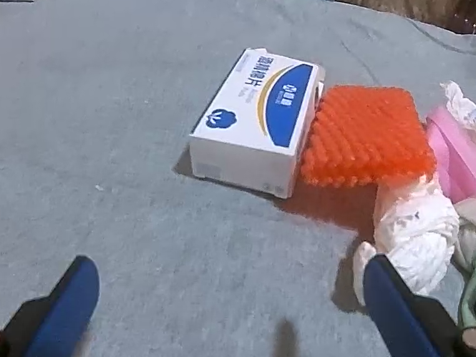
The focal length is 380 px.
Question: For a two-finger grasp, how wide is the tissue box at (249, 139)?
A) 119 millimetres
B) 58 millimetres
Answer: B

